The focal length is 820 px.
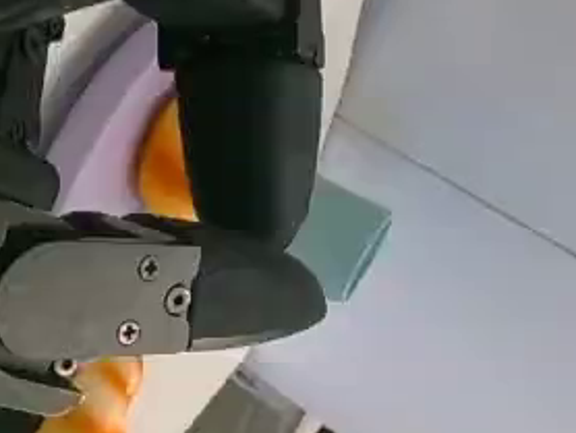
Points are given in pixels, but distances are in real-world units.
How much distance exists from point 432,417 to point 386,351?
8.4 centimetres

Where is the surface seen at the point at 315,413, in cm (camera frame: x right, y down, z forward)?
(3.1, 23.5, 100.0)

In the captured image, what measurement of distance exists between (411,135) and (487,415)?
0.298 metres

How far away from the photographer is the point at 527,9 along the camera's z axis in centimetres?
60.8

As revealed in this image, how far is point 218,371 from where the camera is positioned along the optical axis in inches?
37.29

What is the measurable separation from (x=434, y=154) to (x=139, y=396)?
12.78 inches

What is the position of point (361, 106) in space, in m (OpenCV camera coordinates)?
(0.065, -0.100, 0.746)

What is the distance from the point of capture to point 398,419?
3.006ft

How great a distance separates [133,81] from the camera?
300mm

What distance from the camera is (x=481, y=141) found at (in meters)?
0.691

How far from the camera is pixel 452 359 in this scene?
2.712 ft

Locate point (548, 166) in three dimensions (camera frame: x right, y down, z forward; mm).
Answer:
(204, -40, 667)

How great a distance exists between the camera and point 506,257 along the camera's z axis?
73.3cm

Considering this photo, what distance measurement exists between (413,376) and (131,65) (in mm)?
639

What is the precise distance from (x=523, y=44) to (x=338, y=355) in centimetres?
43.1

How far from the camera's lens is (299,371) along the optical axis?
98.3cm

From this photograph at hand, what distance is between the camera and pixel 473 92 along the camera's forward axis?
0.672 meters

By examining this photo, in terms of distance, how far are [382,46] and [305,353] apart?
0.405 m
